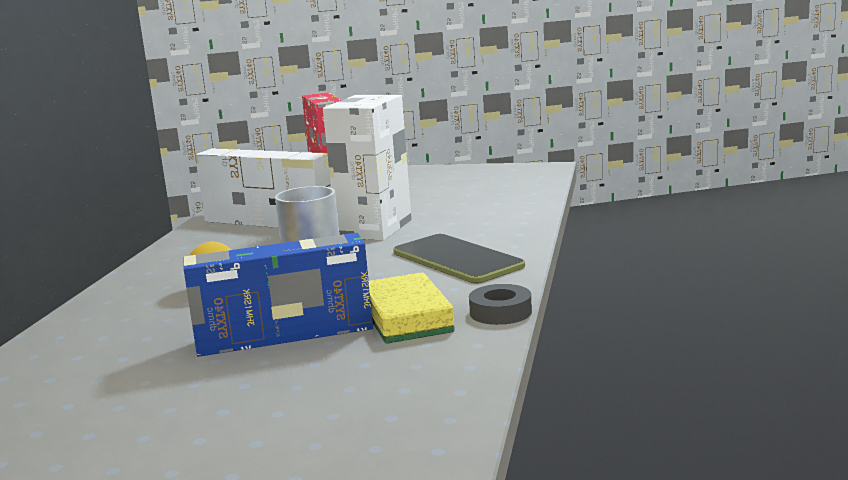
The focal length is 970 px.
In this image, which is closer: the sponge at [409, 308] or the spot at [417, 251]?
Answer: sponge at [409, 308]
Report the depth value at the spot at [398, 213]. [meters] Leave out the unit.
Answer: 1.26
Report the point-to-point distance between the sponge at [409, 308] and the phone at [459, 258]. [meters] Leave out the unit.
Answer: 0.20
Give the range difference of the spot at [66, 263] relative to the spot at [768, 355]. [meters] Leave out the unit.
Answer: -1.41
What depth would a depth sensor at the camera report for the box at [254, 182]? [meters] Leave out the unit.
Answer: 1.30
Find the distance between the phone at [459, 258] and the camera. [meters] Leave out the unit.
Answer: 1.11
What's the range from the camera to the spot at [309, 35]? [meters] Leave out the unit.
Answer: 3.99
